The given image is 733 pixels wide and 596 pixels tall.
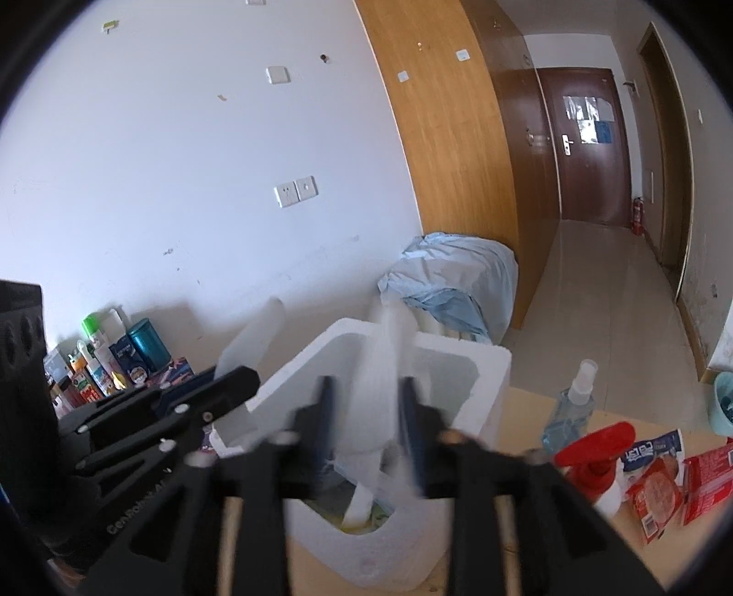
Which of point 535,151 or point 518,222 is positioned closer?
point 518,222

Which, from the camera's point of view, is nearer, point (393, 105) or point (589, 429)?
point (589, 429)

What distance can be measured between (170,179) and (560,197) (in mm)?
3811

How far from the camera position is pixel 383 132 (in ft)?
4.019

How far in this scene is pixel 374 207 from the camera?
4.175 feet

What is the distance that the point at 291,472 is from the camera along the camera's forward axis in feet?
0.230

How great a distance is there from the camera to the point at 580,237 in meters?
2.310

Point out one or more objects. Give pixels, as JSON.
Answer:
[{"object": "red-capped bottle", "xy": [596, 452]}, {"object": "clear spray bottle", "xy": [571, 411]}, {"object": "blurred sheet", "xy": [383, 367]}]

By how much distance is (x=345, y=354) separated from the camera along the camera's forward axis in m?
0.266

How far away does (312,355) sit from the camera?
246 millimetres

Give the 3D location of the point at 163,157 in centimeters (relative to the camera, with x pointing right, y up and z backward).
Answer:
(-62.9, 47.9, -59.3)

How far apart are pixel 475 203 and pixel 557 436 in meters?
1.309

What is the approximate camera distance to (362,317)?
1.346 meters

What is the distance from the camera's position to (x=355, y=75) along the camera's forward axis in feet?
3.324

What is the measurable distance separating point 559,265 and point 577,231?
1061 mm

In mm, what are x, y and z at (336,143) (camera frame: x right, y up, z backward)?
(-133, 727, -1047)

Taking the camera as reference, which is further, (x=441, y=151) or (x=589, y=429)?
(x=441, y=151)

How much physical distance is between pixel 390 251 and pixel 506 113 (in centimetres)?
95.8
